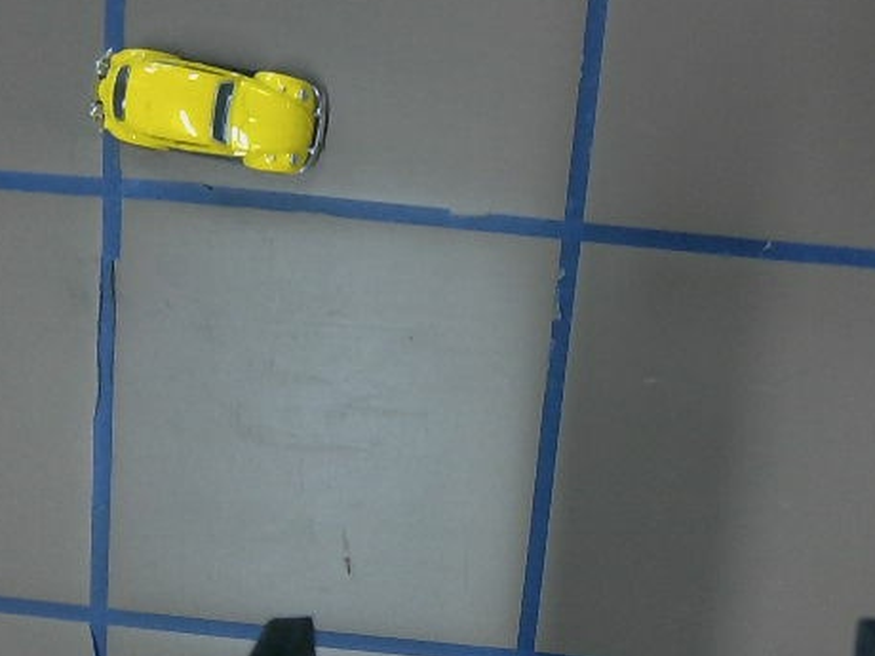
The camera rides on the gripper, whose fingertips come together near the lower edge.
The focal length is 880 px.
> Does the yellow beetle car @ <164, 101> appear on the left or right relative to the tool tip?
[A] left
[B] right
A
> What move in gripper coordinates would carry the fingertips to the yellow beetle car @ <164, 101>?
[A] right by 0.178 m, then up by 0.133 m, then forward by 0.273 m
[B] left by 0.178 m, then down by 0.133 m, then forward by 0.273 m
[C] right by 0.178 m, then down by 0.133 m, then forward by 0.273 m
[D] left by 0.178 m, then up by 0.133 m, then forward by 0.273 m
D
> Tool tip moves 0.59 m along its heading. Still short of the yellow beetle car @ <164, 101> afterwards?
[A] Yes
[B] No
B
